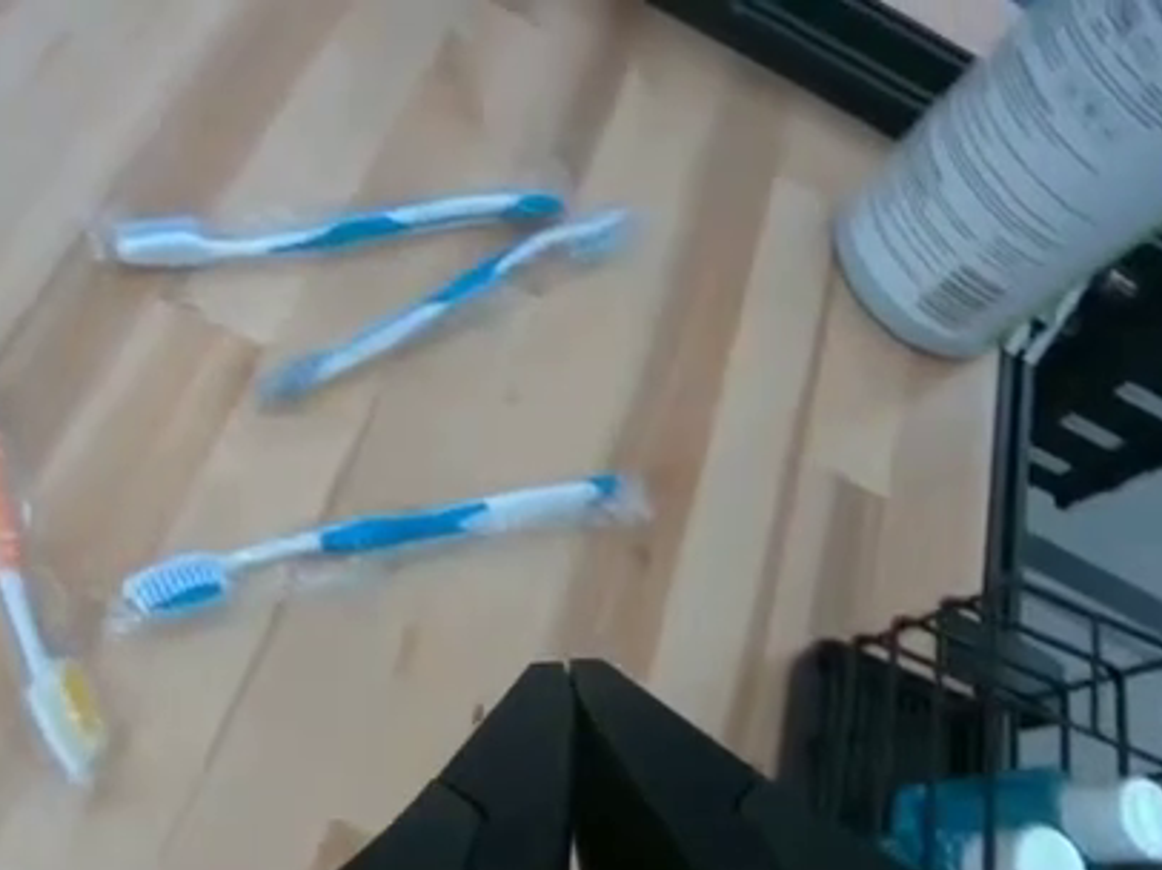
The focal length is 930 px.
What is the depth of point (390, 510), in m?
0.34
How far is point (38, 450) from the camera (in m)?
0.30
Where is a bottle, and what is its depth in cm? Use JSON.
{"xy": [1134, 95], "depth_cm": 32.4}
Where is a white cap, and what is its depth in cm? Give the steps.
Location: (1123, 819)
Opposite edges: (1120, 782), (1120, 862)
Span in pixels = 862 - 782 = 80 px
Actual span: about 2.3 cm
Distance from the camera = focal length * actual span / span in pixels = 930 * 2.3 / 80 = 26.7 cm
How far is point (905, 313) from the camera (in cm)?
43.4
